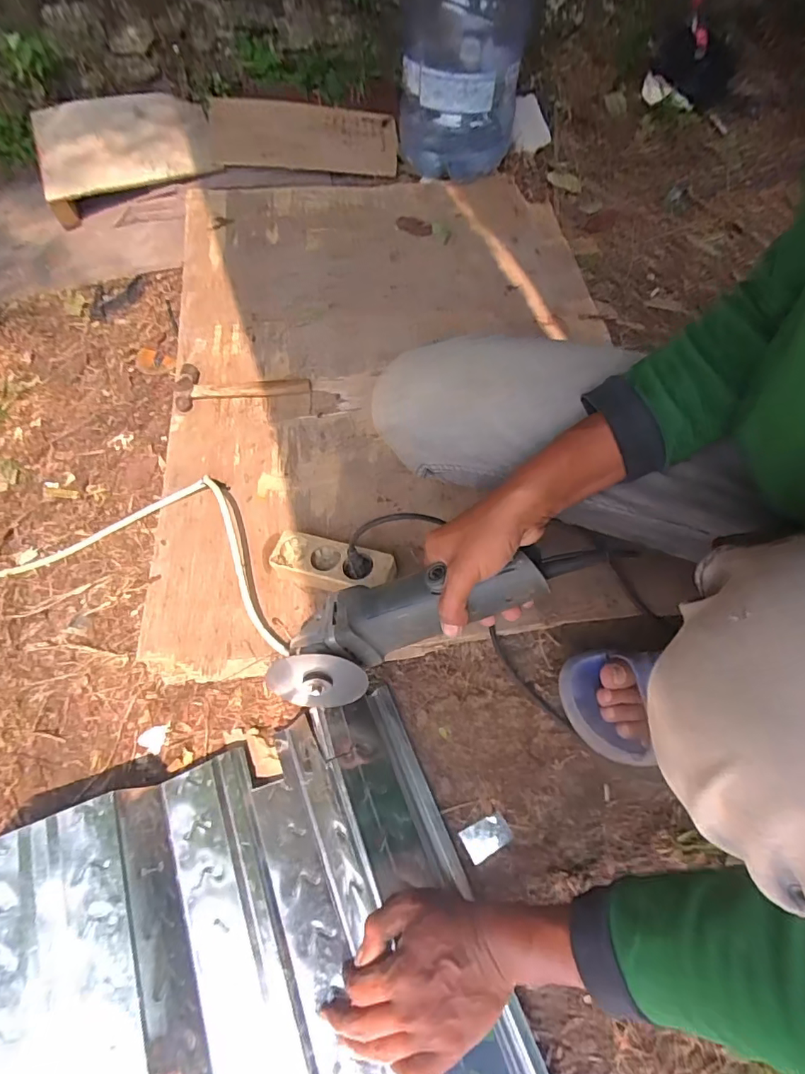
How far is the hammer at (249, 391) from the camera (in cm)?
85.2
